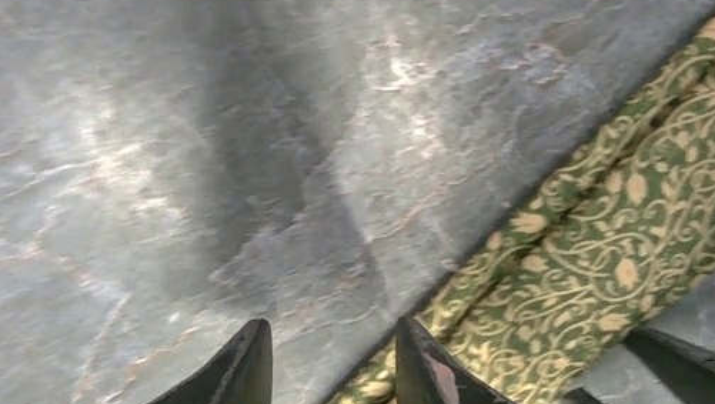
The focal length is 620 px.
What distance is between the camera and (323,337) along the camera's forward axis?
6.30 inches

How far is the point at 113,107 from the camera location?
133 mm

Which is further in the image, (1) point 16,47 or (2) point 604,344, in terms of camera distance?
(2) point 604,344

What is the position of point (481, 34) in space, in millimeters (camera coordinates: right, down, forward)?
(27, -36, 140)

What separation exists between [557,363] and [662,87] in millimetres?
71

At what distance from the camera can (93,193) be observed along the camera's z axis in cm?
13.9

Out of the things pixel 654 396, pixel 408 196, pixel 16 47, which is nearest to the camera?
pixel 16 47

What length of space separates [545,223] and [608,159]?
0.81 inches

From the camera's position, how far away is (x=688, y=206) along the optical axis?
0.149 m

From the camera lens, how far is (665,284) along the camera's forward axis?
6.06 inches

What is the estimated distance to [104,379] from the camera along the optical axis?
0.508ft

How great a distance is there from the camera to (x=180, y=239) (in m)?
0.145

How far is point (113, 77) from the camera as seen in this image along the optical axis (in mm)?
131

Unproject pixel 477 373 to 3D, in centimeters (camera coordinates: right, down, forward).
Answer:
(3.1, 4.5, 15.8)

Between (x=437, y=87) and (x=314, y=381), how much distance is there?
0.273ft

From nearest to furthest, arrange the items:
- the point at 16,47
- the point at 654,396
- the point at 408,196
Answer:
the point at 16,47 → the point at 408,196 → the point at 654,396

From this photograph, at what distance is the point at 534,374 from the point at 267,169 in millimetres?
86

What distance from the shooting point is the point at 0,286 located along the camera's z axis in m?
0.143

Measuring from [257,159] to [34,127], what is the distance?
0.048 m

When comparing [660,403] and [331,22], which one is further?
[660,403]

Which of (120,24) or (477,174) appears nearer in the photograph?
(120,24)

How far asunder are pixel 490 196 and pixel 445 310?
31 millimetres

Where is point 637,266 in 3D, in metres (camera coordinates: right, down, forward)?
(0.068, 0.016, 0.151)
